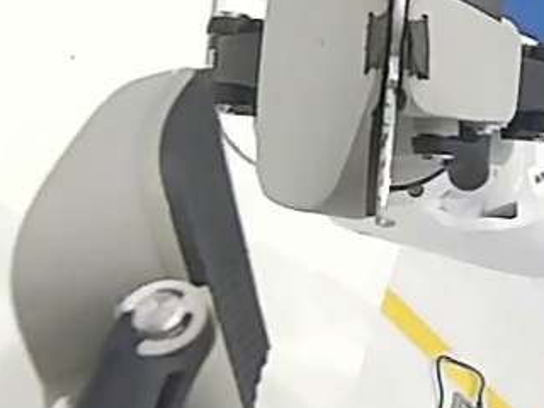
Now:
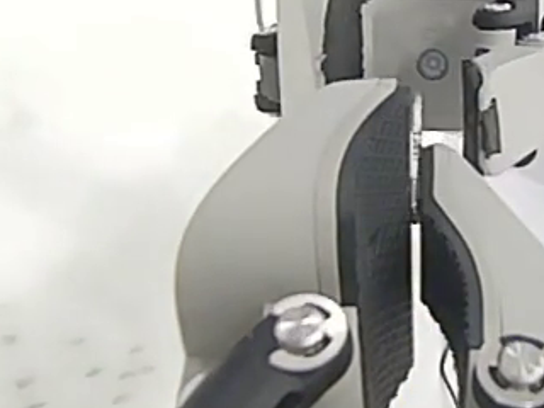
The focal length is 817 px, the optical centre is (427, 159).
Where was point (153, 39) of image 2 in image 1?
hidden
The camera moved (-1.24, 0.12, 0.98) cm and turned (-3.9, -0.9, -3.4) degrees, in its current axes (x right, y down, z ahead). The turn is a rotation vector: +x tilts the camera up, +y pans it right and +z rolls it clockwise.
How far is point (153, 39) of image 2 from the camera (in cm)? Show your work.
Match in image 1: hidden, so can't triangulate
Depth ≈ 47.1 cm
